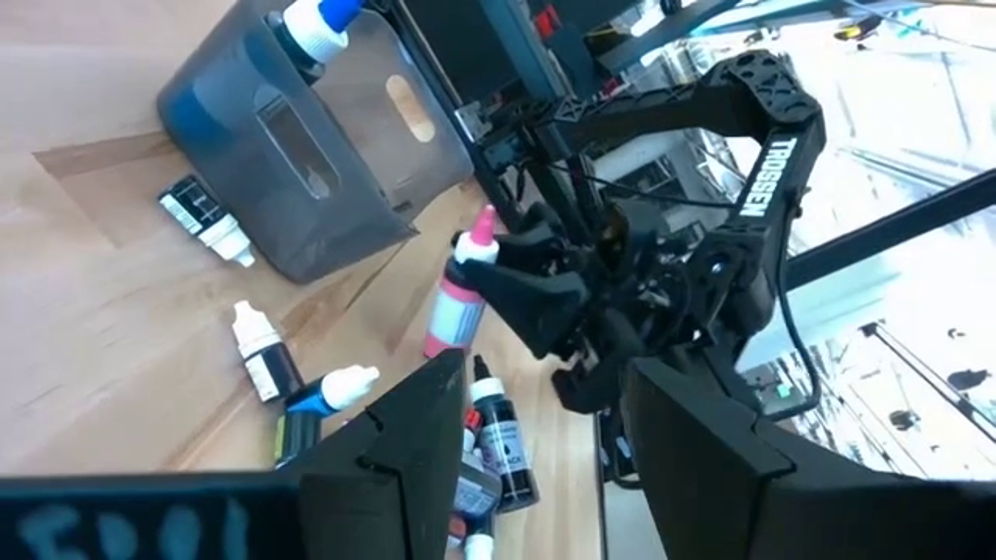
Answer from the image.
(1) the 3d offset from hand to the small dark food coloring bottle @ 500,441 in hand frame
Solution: Move 1.2 centimetres to the left, 13.2 centimetres down and 15.1 centimetres forward.
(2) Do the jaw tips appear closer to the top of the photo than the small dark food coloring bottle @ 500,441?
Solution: Yes.
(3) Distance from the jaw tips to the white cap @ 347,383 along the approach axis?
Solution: Something like 7.2 centimetres.
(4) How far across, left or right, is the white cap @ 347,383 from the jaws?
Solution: Best guess: 7.0 centimetres to the left.
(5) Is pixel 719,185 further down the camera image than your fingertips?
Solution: No.
